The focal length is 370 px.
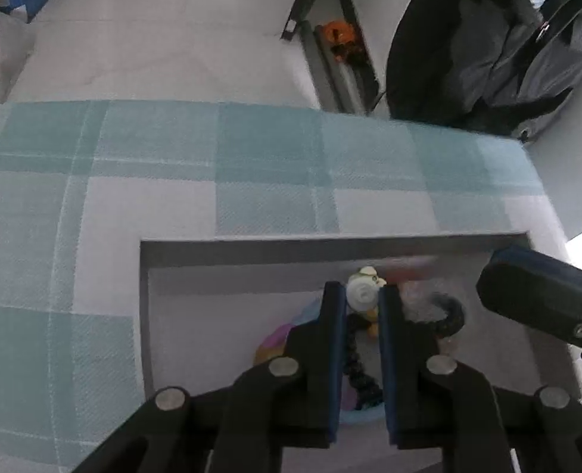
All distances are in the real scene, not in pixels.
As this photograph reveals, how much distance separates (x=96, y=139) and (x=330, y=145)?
0.486ft

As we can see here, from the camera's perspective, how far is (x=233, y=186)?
19.9cm

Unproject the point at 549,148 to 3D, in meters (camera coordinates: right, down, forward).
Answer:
(0.327, -0.111, 0.374)

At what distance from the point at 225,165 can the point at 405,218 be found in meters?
0.114

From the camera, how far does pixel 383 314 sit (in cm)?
9.1

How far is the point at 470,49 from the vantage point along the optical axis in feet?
1.037

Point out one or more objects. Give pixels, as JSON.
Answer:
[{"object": "grey tray", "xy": [154, 277]}]

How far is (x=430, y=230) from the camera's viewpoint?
0.221 metres

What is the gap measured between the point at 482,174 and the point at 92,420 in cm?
30.1

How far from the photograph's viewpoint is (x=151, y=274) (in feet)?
0.486

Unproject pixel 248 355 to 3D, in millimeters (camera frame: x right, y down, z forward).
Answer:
(-20, 53, 158)

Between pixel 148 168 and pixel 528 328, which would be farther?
pixel 148 168

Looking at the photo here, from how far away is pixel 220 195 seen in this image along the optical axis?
0.195 m

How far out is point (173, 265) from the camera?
0.132m

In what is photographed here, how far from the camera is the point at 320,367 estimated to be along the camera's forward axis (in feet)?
0.253

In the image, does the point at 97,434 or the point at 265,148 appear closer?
the point at 97,434

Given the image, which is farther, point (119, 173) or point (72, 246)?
point (119, 173)

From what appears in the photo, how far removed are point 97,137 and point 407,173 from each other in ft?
0.659
